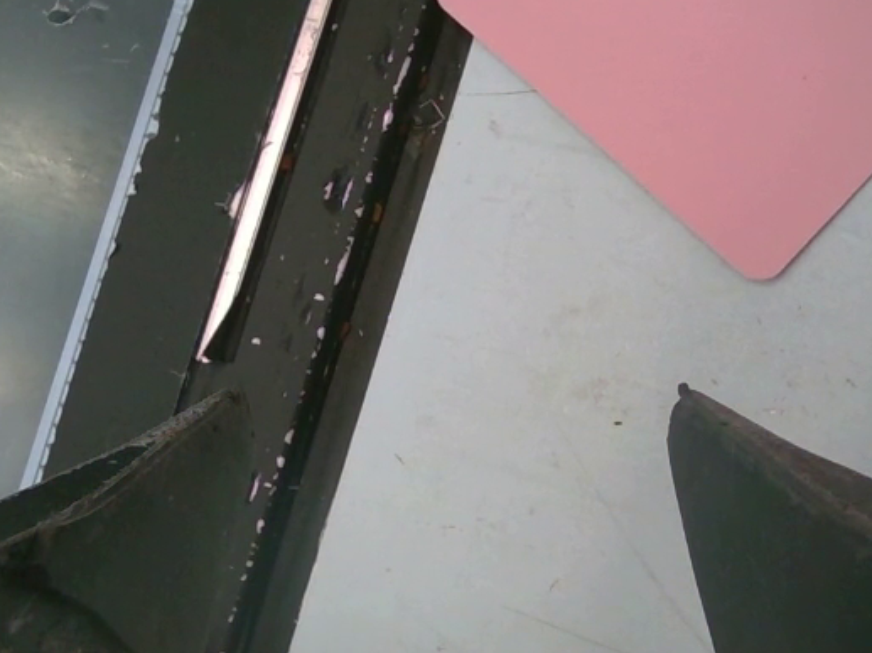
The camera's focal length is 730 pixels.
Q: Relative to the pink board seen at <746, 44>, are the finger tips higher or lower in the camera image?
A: lower
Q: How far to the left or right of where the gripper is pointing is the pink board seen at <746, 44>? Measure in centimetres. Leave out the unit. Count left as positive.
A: -13.7
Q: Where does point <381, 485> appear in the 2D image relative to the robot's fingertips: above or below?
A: below
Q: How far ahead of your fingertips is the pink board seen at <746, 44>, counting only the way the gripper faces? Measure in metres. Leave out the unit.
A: 0.242
